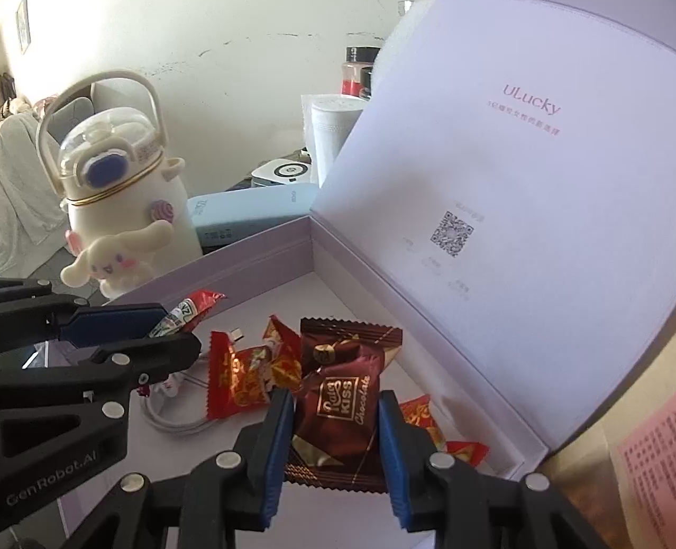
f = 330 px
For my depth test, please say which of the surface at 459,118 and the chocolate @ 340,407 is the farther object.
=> I'd go with the surface at 459,118.
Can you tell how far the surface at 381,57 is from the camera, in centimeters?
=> The depth is 21.7 cm.
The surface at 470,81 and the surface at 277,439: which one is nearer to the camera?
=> The surface at 277,439 is the nearer one.
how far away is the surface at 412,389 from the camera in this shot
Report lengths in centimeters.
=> It's about 19.5 cm away.
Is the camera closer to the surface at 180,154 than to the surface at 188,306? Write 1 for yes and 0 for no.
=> 0
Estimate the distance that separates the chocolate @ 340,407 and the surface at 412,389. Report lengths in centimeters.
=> It comes to 10.1 cm.
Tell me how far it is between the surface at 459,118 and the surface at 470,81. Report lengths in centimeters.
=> 2.7 cm or so.
